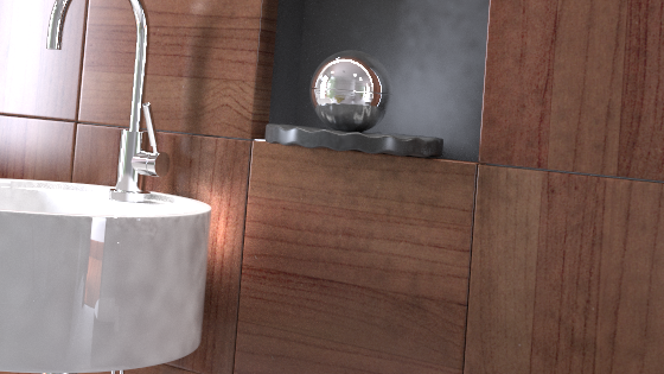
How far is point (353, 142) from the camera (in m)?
1.30
